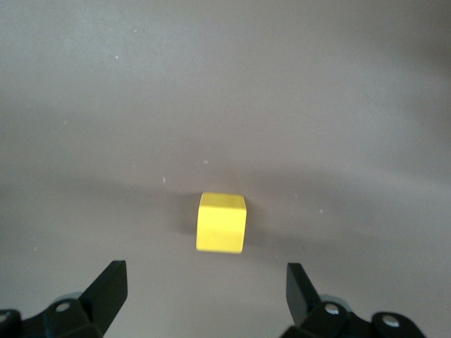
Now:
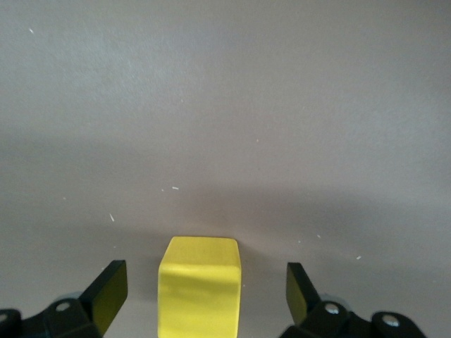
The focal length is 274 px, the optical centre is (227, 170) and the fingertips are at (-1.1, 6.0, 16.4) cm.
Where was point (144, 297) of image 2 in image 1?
[183, 231]
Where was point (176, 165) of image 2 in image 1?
[206, 146]
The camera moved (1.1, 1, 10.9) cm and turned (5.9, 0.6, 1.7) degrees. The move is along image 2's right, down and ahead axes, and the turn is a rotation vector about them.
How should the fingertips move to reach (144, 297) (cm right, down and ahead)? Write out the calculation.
Same point in image 1: (183, 231)
Lens distortion: small
With the camera's turn undone = (183, 231) rotated by (-5.9, -0.6, -1.7) degrees = (181, 263)
Disparity in x = 181 - 144 = 37 px
Pixels from centre = 181 - 227 = -46 px
Depth = (focal length × move right - pixels from centre × move ahead) / disparity = (274 × 1.1 - (-46) × 10.9) / 37 = (301.4 - (-501.4)) / 37 = 802.8 / 37 = 21.7 cm
Right of the camera = (x - centre x) × depth / focal length = (144 - 227) × 21.7 / 274 = -6.6 cm
Down from the camera = (y - centre y) × depth / focal length = (297 - 170) × 21.7 / 274 = 10.1 cm
From the fingertips = (right, down, depth) - fingertips = (-6.6, 10.1, 21.7) - (-1.1, 6.0, 16.4) = (-5.5, 4.1, 5.3) cm
Between the fingers? no
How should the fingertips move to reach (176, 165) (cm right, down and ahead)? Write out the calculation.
Same point in image 1: (206, 146)
Lens distortion: small
With the camera's turn undone = (206, 146) rotated by (-5.9, -0.6, -1.7) degrees = (203, 175)
Disparity in x = 203 - 176 = 27 px
Pixels from centre = 203 - 227 = -24 px
Depth = (focal length × move right - pixels from centre × move ahead) / disparity = (274 × 1.1 - (-24) × 10.9) / 27 = (301.4 - (-261.6)) / 27 = 563 / 27 = 20.9 cm
Right of the camera = (x - centre x) × depth / focal length = (176 - 227) × 20.9 / 274 = -3.9 cm
Down from the camera = (y - centre y) × depth / focal length = (165 - 170) × 20.9 / 274 = -0.4 cm
From the fingertips = (right, down, depth) - fingertips = (-3.9, -0.4, 20.9) - (-1.1, 6.0, 16.4) = (-2.8, -6.4, 4.5) cm
Between the fingers? no
